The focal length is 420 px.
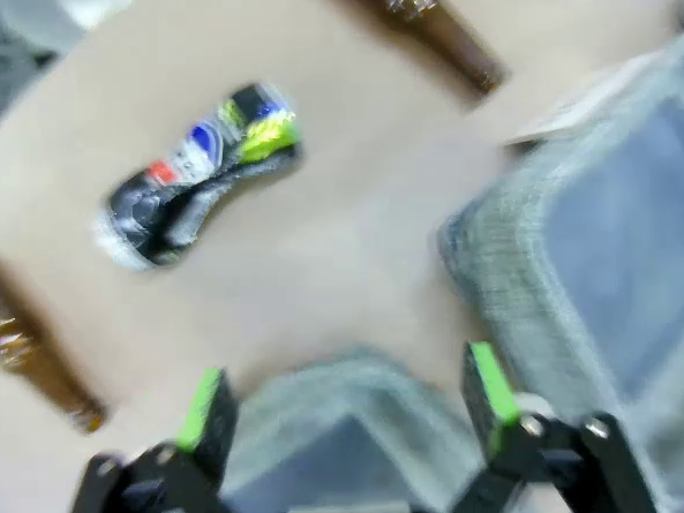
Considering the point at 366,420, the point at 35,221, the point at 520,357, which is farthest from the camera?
the point at 35,221

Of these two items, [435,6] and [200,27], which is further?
[200,27]

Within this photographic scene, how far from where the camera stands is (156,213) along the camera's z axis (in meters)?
0.225

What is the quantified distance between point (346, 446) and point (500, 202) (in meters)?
0.174

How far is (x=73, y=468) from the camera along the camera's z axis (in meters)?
0.252

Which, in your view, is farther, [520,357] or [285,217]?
[285,217]

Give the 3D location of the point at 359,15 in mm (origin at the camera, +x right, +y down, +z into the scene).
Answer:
(14, -188, 289)

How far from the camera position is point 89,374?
0.858ft

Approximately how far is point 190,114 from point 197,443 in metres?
0.254

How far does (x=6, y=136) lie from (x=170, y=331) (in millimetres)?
258

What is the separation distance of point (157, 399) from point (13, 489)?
0.661 ft

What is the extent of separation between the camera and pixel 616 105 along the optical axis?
6.81 inches

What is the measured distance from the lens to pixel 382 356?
0.260m

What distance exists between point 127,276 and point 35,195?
12.3 cm

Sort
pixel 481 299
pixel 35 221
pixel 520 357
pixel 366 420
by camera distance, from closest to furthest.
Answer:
pixel 520 357, pixel 481 299, pixel 366 420, pixel 35 221

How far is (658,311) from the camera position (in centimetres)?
25.2

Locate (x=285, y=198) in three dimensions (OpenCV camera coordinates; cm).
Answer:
(-3.7, -3.8, 27.4)

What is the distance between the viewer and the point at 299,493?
247mm

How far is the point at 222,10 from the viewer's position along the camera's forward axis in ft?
0.967

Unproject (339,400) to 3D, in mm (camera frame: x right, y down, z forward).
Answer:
(-1, 89, 248)

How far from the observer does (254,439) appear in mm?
179

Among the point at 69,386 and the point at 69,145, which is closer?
the point at 69,386

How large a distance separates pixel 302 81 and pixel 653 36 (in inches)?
13.48
